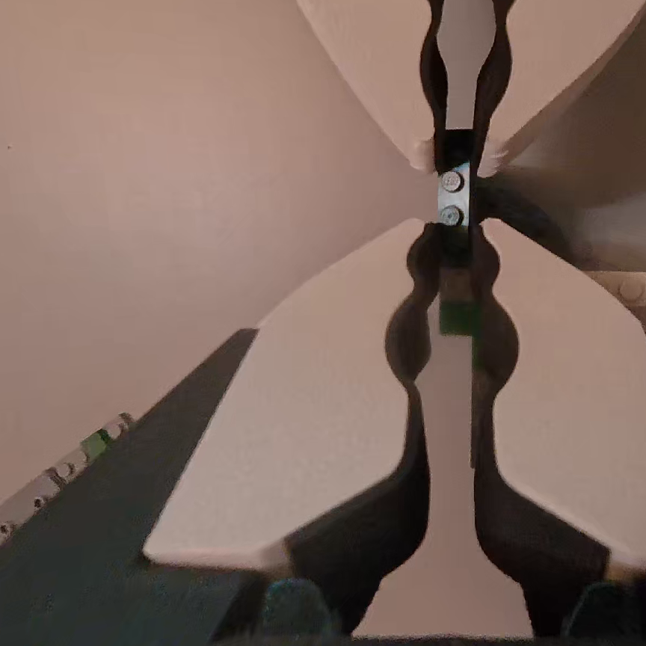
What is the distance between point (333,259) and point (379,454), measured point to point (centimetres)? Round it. Roughly 14cm.
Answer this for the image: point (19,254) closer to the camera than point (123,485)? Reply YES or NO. NO.
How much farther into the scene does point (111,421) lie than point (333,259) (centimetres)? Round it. Roughly 3cm.
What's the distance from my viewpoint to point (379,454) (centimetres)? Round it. Roughly 8cm.
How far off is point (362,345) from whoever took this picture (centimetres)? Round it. Roughly 9cm.
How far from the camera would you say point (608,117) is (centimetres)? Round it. Roughly 18cm.
